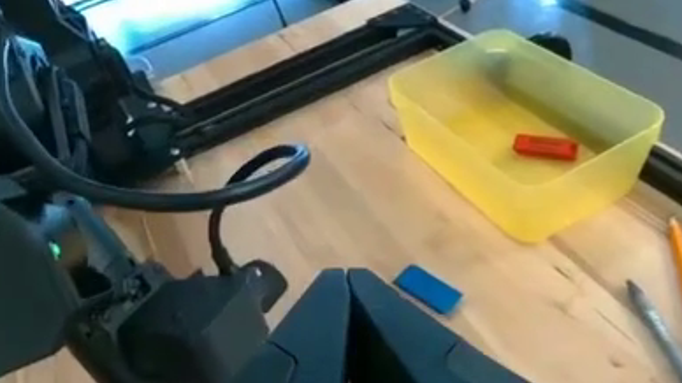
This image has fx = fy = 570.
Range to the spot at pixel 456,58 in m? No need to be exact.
~0.53 m.
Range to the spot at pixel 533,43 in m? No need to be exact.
~0.52 m.
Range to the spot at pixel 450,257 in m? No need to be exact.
~0.44 m.
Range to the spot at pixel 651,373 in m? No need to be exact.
~0.35 m.
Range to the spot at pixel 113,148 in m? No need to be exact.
~0.54 m.
